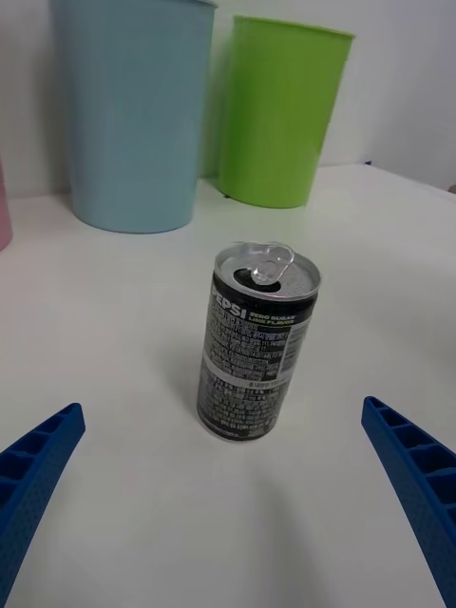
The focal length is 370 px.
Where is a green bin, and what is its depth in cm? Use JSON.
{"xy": [280, 98], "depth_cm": 47.4}
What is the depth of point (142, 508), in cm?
17.9
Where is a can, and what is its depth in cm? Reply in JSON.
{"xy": [258, 315], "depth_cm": 16.7}
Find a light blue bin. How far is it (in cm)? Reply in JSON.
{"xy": [135, 91], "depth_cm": 34.5}
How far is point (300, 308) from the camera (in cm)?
16.9
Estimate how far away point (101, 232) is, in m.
0.42
